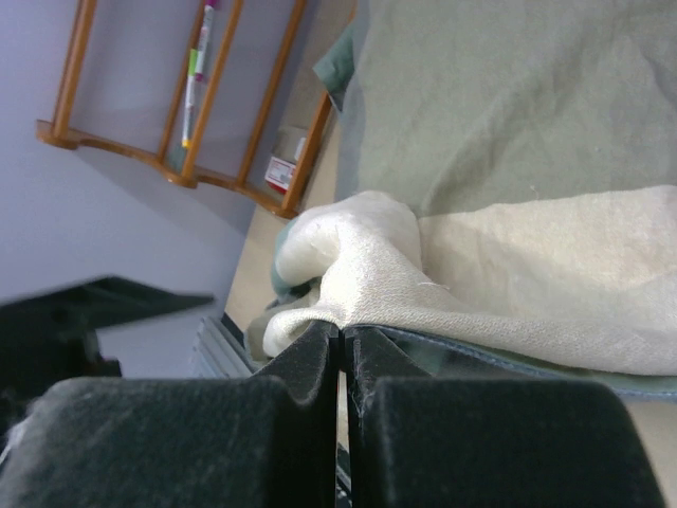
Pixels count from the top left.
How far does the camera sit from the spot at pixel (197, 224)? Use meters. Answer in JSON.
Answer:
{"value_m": 0.708}
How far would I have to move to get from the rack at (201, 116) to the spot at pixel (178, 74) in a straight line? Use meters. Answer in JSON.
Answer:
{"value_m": 0.142}
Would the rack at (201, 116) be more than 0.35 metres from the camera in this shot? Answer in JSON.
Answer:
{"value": true}
